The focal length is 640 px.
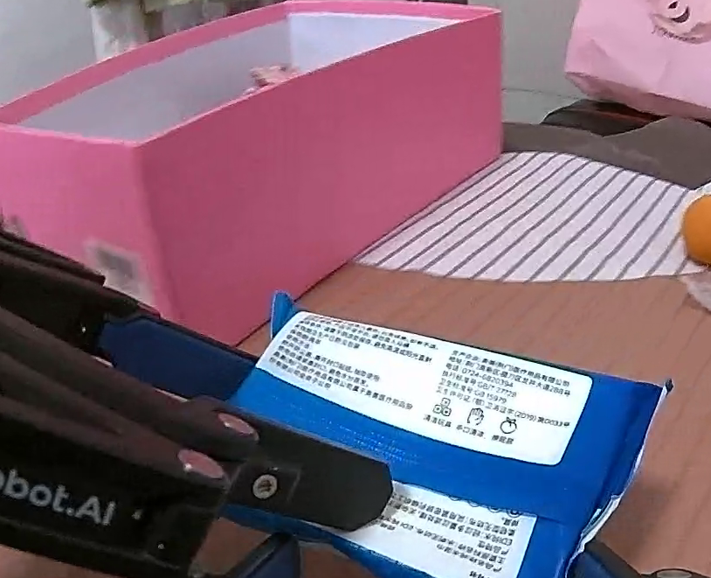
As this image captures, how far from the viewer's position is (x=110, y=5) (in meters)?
0.948

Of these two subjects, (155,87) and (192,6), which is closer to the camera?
(155,87)

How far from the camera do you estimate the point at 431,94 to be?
34.6cm

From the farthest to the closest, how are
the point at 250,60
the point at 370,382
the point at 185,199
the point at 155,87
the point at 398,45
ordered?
the point at 250,60 → the point at 155,87 → the point at 398,45 → the point at 185,199 → the point at 370,382

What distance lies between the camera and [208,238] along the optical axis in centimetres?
25.7

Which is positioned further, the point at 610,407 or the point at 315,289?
the point at 315,289

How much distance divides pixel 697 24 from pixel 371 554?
33.95 inches

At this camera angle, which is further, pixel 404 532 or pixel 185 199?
pixel 185 199

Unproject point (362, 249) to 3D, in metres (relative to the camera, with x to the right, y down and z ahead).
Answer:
(0.003, -0.020, 0.337)

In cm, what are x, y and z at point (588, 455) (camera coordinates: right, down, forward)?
(4.4, 3.1, 11.5)

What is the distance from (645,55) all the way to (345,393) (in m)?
0.826

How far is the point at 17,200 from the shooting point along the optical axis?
1.051 feet

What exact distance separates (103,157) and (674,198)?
1.028 feet

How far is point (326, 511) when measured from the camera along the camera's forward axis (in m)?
0.116

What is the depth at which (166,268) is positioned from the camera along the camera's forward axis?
246 millimetres

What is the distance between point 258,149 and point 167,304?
0.072 metres

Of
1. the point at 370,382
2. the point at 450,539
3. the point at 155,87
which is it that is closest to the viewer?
the point at 450,539

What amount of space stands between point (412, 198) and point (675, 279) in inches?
5.86

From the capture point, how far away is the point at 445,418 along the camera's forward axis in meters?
0.127

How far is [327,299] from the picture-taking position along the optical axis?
0.308 metres

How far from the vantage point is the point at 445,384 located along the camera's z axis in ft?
0.434

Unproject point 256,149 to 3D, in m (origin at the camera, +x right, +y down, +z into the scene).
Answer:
(-0.041, -0.057, 0.262)

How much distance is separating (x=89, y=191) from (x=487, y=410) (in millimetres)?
199
